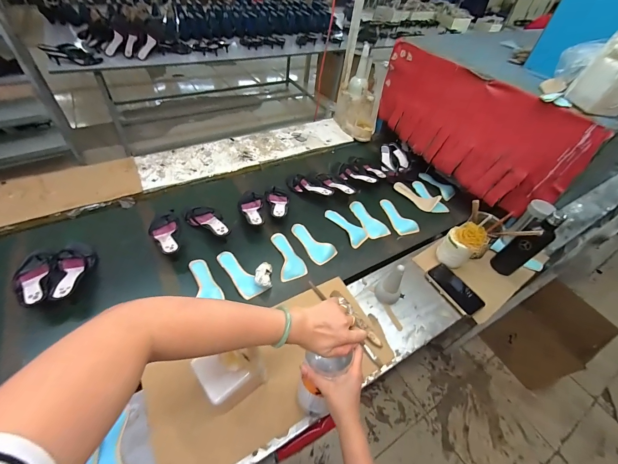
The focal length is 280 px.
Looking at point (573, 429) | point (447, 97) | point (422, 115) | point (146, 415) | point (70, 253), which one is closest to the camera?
point (146, 415)

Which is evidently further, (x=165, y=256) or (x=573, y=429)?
(x=573, y=429)

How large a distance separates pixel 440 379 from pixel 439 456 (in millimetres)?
320

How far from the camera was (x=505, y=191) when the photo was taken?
37.02 inches

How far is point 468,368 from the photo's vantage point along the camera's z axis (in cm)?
142.9

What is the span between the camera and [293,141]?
49.77 inches

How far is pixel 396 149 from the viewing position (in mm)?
1258

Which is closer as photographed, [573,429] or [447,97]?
[447,97]

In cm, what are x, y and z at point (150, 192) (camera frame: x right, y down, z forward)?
(-55.2, -13.9, 97.4)

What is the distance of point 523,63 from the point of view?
100.1 centimetres

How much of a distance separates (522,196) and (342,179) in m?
0.611

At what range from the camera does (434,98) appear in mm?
1074

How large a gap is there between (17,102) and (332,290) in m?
2.383

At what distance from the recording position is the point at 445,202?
1.091 metres

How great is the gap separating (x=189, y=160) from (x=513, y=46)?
4.802ft

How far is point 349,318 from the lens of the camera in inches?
17.88

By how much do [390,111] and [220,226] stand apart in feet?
2.990

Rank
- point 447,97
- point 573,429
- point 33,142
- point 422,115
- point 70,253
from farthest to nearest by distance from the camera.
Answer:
point 33,142 > point 573,429 > point 422,115 > point 447,97 > point 70,253

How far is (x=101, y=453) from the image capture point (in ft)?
1.662

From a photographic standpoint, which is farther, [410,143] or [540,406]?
[540,406]

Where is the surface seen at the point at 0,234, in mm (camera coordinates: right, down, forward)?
(-886, 7, 804)

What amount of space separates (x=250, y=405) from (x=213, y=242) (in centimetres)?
47.2

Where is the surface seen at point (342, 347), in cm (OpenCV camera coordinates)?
(5.2, 18.0, 43.7)
